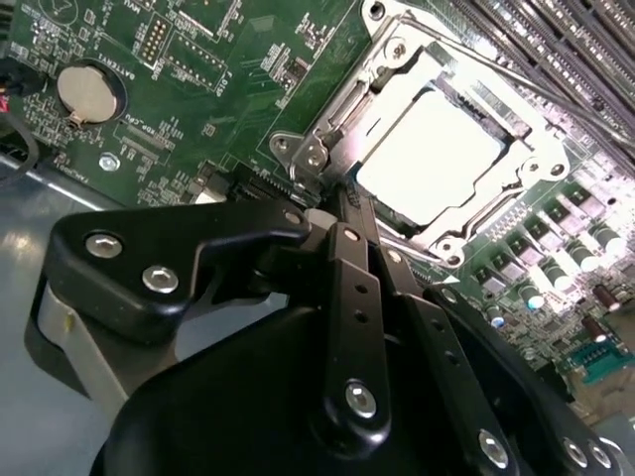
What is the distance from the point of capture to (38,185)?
154 mm

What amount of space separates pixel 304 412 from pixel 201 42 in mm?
123

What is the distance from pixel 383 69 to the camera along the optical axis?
5.22 inches

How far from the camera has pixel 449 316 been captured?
11.2cm

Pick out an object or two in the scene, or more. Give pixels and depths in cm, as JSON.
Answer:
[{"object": "cpu", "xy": [429, 155], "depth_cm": 14.6}]

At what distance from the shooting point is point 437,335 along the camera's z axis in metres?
0.09

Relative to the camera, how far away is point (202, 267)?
3.60 inches

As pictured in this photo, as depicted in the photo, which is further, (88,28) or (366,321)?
(88,28)

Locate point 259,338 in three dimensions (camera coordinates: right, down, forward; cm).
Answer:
(-1.1, 2.1, 7.9)

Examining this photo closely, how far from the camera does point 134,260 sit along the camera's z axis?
0.251 feet

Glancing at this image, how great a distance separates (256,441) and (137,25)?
0.14m

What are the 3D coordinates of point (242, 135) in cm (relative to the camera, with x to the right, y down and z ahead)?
(-2.8, -3.8, 15.2)

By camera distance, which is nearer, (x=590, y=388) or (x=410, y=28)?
(x=410, y=28)

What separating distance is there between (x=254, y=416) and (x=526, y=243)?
0.15 meters

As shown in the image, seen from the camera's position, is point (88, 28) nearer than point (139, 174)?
Yes

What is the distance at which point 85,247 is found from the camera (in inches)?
2.90

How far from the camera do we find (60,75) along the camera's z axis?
13.5 cm

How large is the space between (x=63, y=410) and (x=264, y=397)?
9.11 inches
